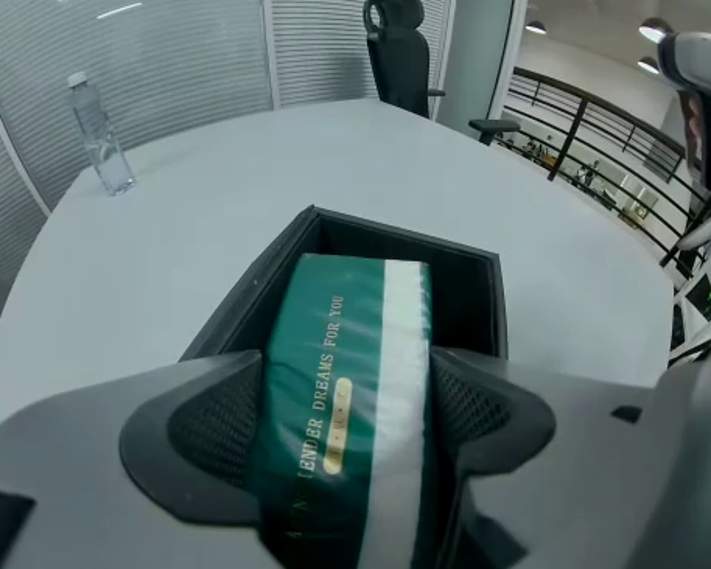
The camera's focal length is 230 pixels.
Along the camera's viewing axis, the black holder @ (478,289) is 0.129 m out.
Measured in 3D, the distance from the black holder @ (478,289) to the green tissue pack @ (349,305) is 0.079 m.
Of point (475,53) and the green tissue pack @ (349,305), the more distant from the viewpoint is point (475,53).
